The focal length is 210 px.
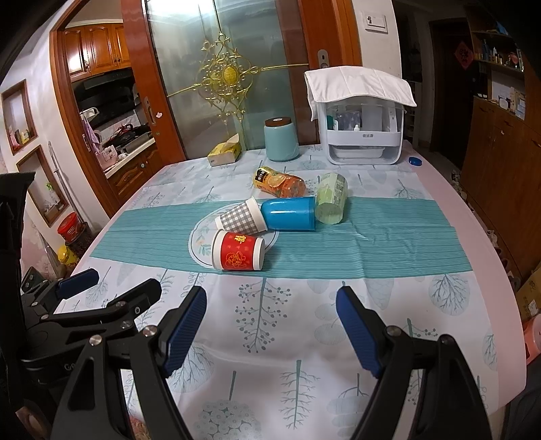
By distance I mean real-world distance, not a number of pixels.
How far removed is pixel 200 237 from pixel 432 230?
50.6cm

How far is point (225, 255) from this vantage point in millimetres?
319

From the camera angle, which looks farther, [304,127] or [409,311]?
[304,127]

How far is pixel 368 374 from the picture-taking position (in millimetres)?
194

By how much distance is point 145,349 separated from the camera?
0.207 feet

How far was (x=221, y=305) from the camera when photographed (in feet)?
1.009

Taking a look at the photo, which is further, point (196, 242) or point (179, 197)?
point (179, 197)

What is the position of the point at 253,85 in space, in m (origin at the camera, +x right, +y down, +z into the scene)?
(-0.070, -0.563, 0.644)

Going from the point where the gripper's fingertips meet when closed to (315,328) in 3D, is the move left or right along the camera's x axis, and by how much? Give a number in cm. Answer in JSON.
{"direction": "right", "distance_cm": 6.0}

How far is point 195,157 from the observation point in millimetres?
877

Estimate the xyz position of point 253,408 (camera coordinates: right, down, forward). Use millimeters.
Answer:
(-22, 216, 187)

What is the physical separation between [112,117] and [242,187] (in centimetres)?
213.3

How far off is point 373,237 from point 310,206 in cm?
13.5

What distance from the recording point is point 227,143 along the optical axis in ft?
2.272

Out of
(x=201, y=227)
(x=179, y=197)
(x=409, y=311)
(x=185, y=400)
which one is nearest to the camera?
(x=185, y=400)

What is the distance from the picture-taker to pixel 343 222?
403 millimetres

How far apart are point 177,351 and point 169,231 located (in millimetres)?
462

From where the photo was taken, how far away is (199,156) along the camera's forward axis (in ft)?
2.866

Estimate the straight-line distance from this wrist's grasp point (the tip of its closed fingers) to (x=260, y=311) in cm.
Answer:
18.3

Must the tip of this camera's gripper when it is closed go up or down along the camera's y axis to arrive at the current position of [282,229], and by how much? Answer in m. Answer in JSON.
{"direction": "up", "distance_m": 0.042}

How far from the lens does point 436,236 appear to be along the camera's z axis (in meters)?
0.327

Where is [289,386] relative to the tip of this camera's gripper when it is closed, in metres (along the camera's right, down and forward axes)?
(0.021, 0.154, 0.076)

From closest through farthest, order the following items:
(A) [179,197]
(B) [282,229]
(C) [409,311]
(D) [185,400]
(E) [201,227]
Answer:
(D) [185,400] → (C) [409,311] → (B) [282,229] → (E) [201,227] → (A) [179,197]

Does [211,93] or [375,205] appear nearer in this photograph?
[375,205]

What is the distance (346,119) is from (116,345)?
63.2 centimetres

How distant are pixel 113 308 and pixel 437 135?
311.8cm

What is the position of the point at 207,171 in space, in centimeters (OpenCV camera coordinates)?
(-23.4, -22.4, 70.7)
